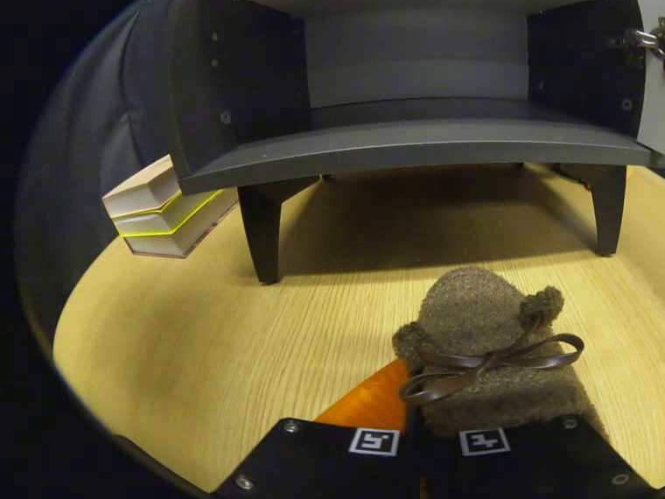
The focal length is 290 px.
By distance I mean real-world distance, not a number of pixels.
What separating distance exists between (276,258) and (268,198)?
6.1 centimetres

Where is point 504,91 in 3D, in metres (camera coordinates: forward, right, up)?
(0.307, 0.232, 0.275)

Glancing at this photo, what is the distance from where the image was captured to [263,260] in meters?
0.252

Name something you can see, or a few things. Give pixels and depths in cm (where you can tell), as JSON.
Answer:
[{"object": "brown felt shoe", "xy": [486, 332]}, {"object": "cabinet", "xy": [420, 148], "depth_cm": 13.6}, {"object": "metal hinge", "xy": [661, 42]}, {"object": "table", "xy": [149, 349]}]

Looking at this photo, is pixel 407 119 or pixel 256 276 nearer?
pixel 407 119

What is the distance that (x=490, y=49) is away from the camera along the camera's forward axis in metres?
0.270

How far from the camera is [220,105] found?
192mm

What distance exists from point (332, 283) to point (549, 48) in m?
0.418

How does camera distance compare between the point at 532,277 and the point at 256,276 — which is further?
the point at 256,276

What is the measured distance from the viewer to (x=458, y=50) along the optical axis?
284mm

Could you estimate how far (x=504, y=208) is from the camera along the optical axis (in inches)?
10.68

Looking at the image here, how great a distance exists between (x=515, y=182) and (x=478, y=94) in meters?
0.166

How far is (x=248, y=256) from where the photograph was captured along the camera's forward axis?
30.8 cm

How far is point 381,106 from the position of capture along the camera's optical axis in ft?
0.950

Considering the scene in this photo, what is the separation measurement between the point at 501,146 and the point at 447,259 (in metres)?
0.133

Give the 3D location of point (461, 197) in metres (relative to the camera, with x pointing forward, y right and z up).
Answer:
(0.310, 0.151, 0.072)

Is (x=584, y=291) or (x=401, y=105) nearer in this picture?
(x=584, y=291)

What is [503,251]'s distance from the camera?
0.221m
